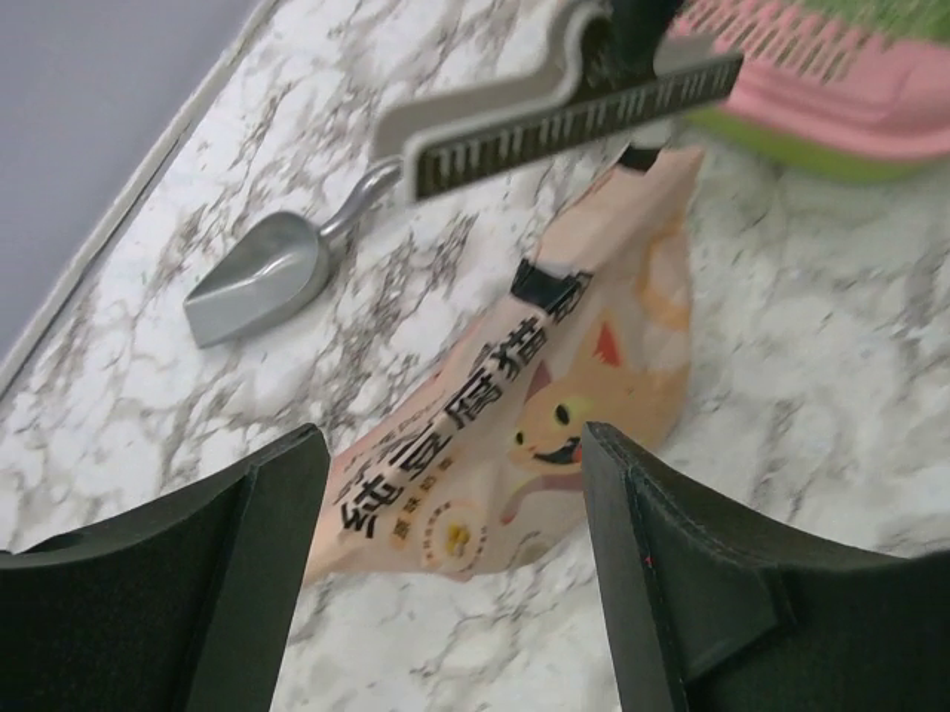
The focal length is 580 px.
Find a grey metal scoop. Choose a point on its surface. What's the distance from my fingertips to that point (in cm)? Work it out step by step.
Where the fingertips would meet: at (452, 436), depth ≈ 14.9 cm
Grey metal scoop: at (267, 275), depth ≈ 50.7 cm
Forward = object depth - fingertip depth = 50.7 - 14.9 = 35.8 cm
Right of the fingertips ≈ -17.8 cm
Down from the fingertips ≈ -9.6 cm
Total distance = √(forward² + right² + down²) = √(35.8² + (-17.8)² + (-9.6)²) = 41.1 cm
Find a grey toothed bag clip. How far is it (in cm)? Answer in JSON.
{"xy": [572, 119], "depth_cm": 17.5}
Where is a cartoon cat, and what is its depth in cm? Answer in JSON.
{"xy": [549, 430], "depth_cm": 29.8}
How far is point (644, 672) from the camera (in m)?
0.094
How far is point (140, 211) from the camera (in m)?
0.579
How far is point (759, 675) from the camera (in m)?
0.061
